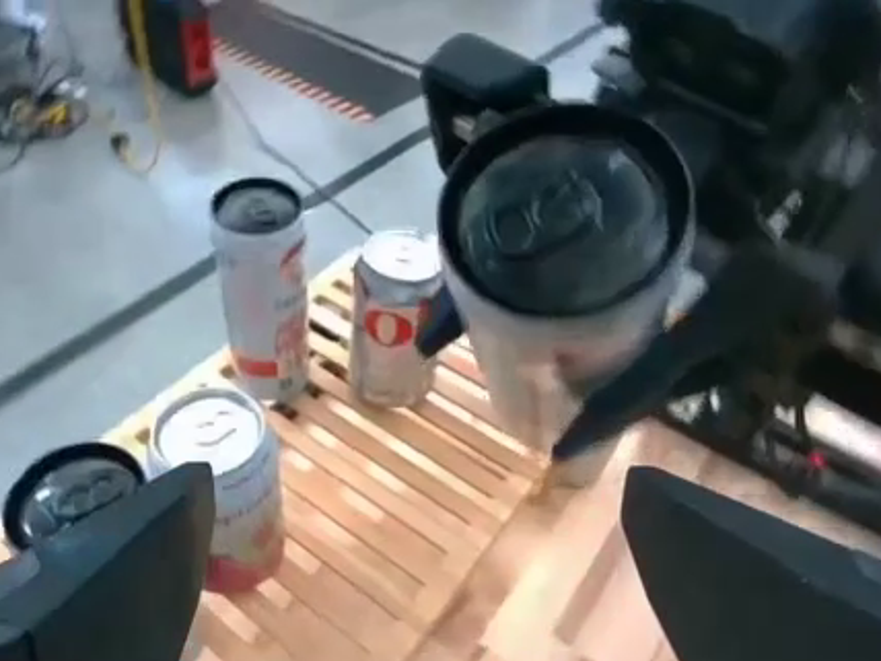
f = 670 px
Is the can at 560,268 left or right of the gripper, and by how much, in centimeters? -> 4.0 cm right to line up with the can at 560,268.
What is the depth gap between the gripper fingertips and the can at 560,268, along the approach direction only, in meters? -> The can at 560,268: 0.070 m.
